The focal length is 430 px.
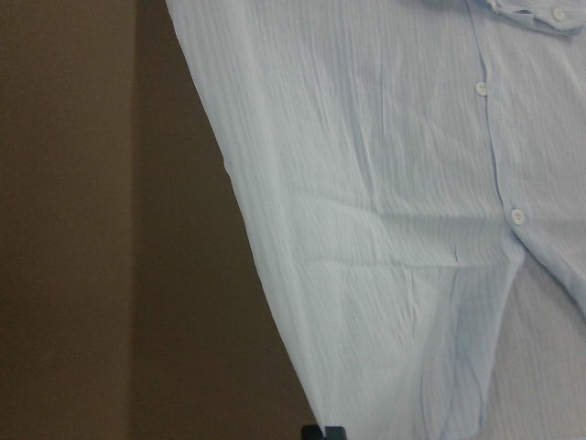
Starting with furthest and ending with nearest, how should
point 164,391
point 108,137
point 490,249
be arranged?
point 490,249, point 108,137, point 164,391

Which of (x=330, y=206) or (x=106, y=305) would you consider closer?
(x=106, y=305)

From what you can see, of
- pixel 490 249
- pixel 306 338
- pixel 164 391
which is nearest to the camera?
pixel 306 338

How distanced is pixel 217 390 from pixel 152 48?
0.223 m

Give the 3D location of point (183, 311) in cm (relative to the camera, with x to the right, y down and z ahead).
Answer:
(-6.6, 5.3, 25.5)

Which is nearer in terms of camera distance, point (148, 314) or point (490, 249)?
point (148, 314)

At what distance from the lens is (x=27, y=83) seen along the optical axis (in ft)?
0.853

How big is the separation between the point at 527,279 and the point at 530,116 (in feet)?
0.438

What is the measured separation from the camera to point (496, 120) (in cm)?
33.5

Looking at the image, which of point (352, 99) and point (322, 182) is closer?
point (322, 182)

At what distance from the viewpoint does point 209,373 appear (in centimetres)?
25.1

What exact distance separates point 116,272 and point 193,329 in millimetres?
56

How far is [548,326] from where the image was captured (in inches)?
12.11

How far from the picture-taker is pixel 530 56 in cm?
35.7

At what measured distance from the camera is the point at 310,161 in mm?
289

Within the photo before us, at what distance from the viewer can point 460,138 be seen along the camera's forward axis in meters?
0.323

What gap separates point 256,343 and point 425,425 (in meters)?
0.120

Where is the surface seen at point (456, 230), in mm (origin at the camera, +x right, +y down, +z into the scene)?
(116, 6, 304)

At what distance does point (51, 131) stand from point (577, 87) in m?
0.413

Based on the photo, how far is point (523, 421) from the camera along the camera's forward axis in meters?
0.287

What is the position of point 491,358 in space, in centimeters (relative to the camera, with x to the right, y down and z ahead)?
(13.5, 9.3, 29.0)

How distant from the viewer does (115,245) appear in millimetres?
253

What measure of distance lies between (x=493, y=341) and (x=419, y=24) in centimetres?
24.3
